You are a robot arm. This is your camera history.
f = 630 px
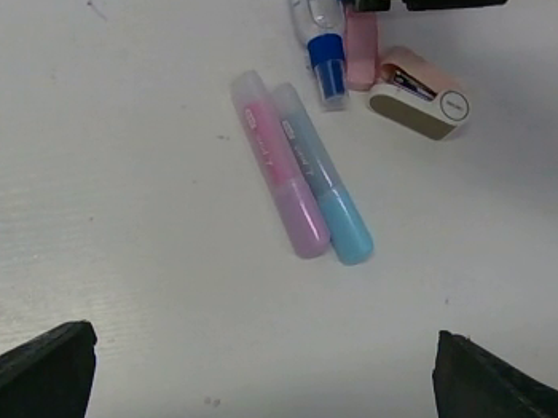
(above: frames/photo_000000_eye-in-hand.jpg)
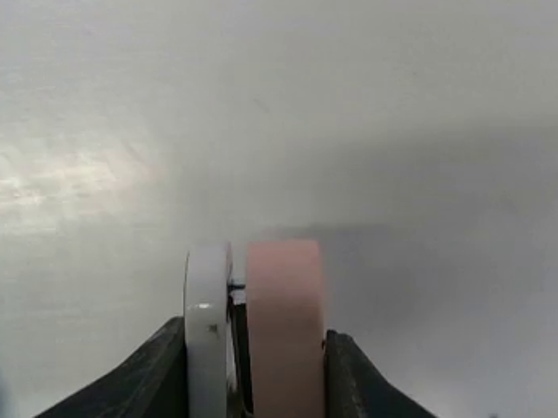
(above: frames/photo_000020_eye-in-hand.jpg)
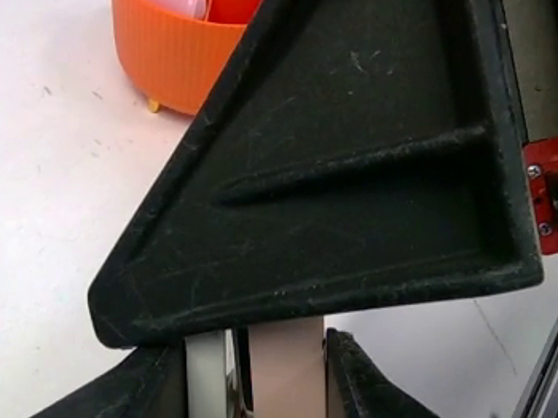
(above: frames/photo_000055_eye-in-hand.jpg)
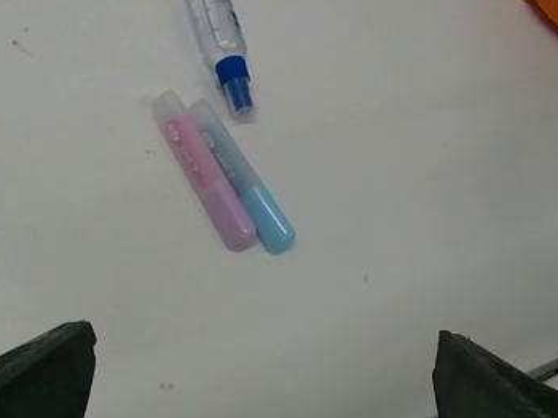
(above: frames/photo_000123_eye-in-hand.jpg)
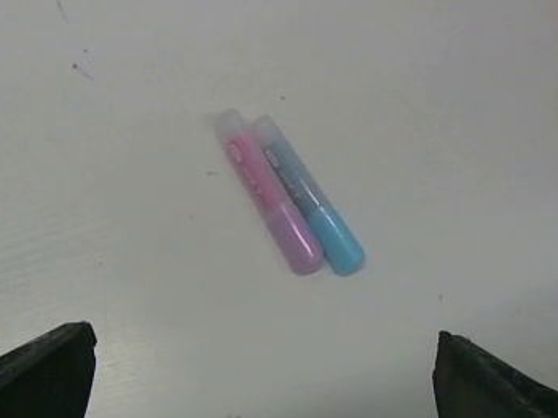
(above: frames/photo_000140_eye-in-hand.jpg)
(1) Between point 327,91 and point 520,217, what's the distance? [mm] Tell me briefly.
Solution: About 169 millimeters.
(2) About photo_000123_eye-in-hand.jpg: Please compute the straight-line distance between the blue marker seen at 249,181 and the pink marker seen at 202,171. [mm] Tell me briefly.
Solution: About 32 millimeters, straight-line.
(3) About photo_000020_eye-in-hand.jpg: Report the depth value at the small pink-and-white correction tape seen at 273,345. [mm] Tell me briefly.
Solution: Roughly 129 millimeters.
